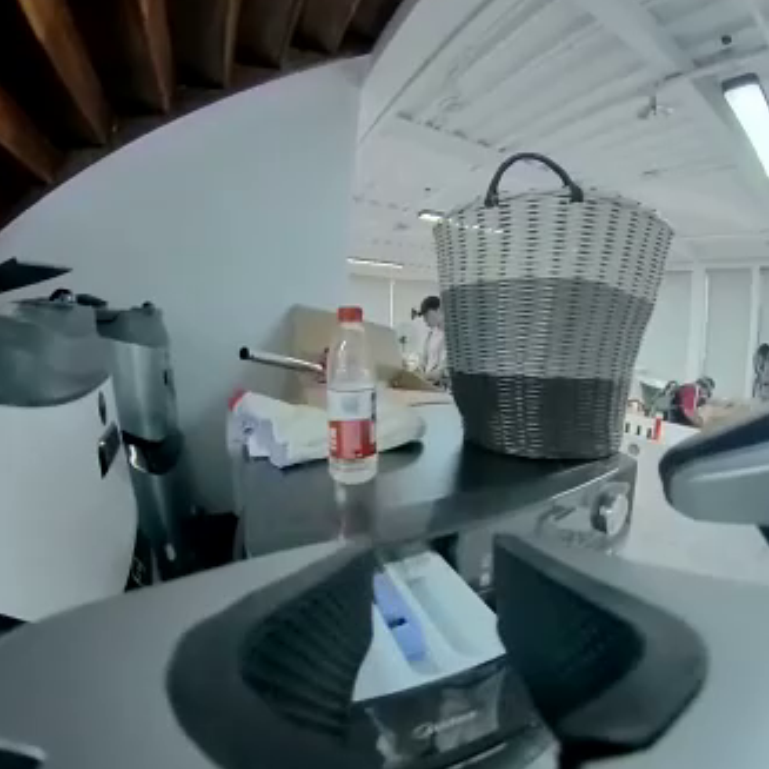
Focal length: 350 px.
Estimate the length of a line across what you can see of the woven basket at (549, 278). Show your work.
Actual size ≈ 35.2 cm
Edge pixels: (441, 284), (639, 333)
Apparent size = √((639 - 441)² + (333 - 284)²) = 204 px
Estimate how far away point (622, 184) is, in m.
3.062
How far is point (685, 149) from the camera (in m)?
2.169
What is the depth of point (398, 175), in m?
3.156
